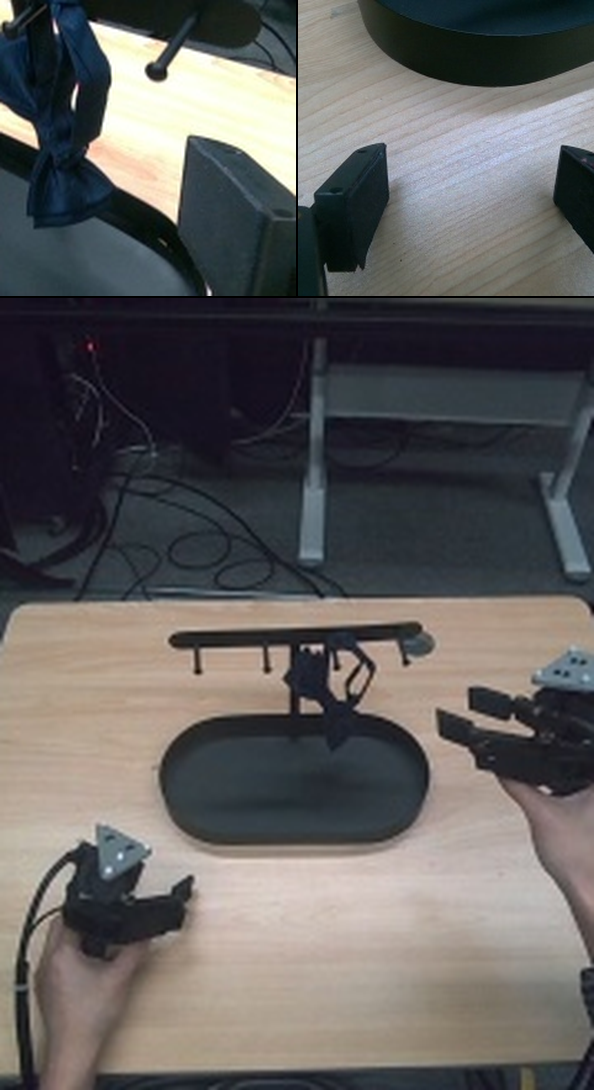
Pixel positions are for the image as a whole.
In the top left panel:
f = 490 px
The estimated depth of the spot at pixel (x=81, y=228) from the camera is 34.2 cm.
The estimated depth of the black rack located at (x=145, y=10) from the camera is 21.6 cm.
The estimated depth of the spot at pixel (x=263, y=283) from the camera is 8.1 cm.
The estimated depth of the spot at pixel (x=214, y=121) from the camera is 43.6 cm.
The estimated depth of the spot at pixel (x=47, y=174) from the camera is 27.1 cm.
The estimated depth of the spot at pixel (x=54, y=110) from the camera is 23.6 cm.
